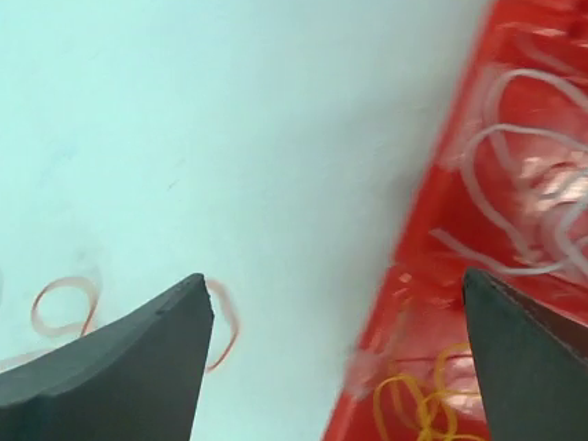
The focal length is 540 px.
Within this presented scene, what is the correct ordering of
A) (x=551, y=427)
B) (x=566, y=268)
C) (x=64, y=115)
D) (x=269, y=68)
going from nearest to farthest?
(x=551, y=427) → (x=566, y=268) → (x=269, y=68) → (x=64, y=115)

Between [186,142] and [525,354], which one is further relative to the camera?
[186,142]

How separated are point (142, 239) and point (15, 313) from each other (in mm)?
123

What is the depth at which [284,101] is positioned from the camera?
327 mm

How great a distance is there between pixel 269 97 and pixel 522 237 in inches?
6.67

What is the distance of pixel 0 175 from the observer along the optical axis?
401mm

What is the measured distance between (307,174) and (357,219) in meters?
0.04

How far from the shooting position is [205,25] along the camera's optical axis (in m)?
0.34

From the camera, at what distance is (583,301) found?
0.827 ft

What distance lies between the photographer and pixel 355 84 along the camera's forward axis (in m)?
0.31

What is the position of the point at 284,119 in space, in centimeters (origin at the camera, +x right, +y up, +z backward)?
(-0.5, 6.1, -32.8)

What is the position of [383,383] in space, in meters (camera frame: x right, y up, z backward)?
(0.052, -0.095, -0.308)

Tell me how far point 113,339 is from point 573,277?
0.25m

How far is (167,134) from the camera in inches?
13.95

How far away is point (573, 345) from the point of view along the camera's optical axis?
8.6 centimetres

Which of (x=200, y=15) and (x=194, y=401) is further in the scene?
(x=200, y=15)

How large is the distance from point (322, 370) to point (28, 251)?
0.23m

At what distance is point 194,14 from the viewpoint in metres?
0.34

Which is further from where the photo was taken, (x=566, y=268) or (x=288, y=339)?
(x=288, y=339)

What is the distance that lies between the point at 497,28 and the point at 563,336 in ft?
0.53

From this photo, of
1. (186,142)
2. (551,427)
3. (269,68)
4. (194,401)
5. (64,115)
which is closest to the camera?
(551,427)

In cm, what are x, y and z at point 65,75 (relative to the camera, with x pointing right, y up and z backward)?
(-15.4, 9.8, -37.5)

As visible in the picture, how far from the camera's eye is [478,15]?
0.29m
